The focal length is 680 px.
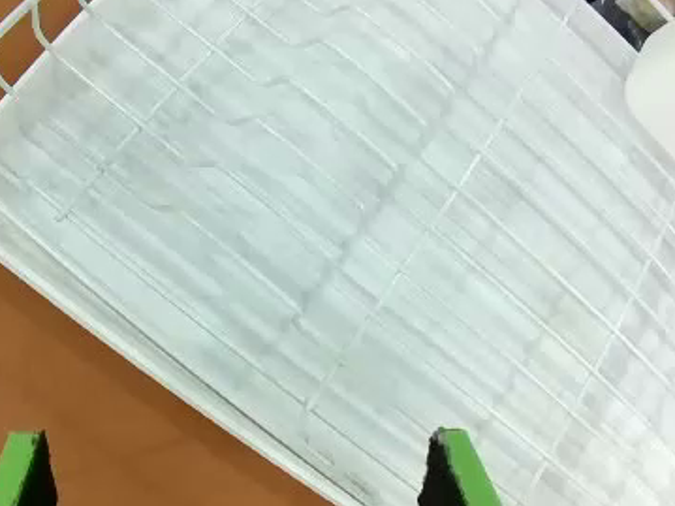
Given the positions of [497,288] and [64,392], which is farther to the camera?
[497,288]

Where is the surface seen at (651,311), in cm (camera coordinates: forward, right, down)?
(36.4, 18.1, 3.2)

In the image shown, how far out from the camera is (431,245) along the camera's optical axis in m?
0.330

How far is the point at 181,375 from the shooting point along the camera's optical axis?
0.283 meters

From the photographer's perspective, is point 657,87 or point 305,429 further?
point 657,87

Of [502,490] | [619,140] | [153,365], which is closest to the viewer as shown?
[153,365]

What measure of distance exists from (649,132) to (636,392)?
0.153 metres

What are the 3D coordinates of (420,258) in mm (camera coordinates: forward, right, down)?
(328, 40, 3)

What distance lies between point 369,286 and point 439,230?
46mm

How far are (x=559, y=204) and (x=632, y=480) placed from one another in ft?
0.524

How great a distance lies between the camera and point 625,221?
36.7cm

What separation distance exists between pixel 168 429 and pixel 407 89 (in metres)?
0.200

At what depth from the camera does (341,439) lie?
302 mm

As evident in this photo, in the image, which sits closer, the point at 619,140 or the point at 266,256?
the point at 266,256

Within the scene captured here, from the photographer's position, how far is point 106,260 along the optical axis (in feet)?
0.928

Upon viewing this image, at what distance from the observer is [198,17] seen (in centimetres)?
31.2

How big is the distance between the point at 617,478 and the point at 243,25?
31.0 centimetres

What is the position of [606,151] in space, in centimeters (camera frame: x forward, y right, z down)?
(36.9, 15.5, -5.8)

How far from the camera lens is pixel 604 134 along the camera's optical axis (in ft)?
1.213

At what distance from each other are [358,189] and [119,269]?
0.117 meters

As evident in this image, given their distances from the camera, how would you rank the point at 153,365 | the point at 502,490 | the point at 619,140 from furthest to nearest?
the point at 619,140, the point at 502,490, the point at 153,365

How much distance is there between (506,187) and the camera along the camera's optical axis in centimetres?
34.6

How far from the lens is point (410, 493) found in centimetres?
30.8
